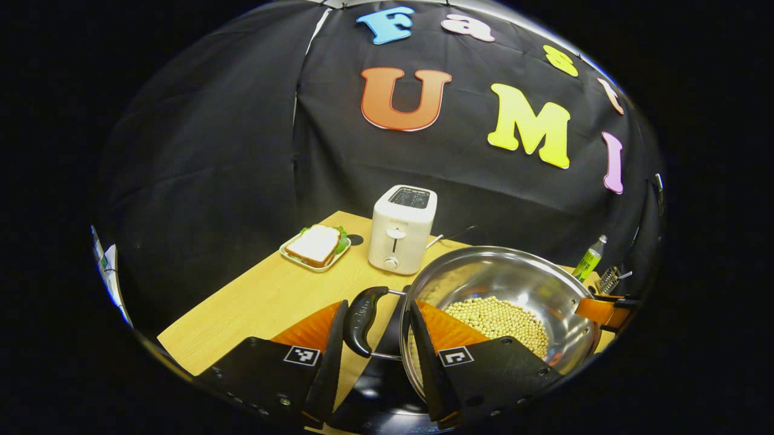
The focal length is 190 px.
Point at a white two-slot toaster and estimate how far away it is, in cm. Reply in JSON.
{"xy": [402, 229], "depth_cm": 36.5}
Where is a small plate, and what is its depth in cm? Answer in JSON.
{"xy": [313, 269], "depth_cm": 37.1}
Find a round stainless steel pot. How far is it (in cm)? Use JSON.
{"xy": [514, 284], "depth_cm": 22.0}
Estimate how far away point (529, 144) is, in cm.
48.5
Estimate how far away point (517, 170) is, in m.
0.53
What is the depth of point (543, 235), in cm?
57.9
